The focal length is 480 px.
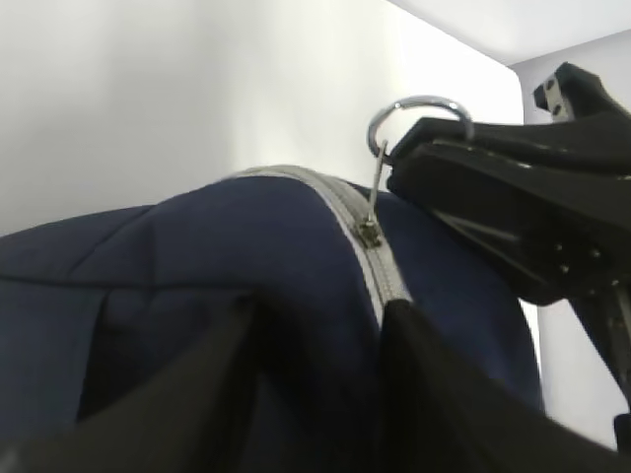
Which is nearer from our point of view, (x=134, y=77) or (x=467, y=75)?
(x=134, y=77)

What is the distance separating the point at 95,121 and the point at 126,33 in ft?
0.198

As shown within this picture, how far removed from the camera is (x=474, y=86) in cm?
58.7

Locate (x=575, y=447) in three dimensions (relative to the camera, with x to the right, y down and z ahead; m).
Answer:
(0.035, 0.031, 0.066)

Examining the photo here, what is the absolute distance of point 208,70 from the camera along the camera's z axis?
33.2cm

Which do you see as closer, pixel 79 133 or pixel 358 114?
pixel 79 133

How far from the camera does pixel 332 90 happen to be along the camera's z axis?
41.3 centimetres

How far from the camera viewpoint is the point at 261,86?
14.25 inches

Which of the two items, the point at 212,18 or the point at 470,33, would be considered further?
the point at 470,33

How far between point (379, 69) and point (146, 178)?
0.852 feet

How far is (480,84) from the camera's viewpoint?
59.9 cm

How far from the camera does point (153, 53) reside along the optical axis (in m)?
0.305

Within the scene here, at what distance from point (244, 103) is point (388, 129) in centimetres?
16.5

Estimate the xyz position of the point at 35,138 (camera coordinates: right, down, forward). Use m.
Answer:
(-0.145, -0.043, 0.255)

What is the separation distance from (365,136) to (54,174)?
0.849 feet

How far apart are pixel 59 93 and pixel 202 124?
0.087 meters

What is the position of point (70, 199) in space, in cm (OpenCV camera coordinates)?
(-13.3, -1.1, 26.5)

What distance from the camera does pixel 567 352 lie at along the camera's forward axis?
0.677 meters

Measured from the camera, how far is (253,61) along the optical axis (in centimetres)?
35.9

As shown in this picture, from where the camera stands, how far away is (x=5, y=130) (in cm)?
24.5

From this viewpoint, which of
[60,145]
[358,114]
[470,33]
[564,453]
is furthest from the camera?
[470,33]

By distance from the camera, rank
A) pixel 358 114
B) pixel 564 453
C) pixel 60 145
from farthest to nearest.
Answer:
pixel 358 114 → pixel 60 145 → pixel 564 453

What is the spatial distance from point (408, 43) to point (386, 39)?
0.122 feet
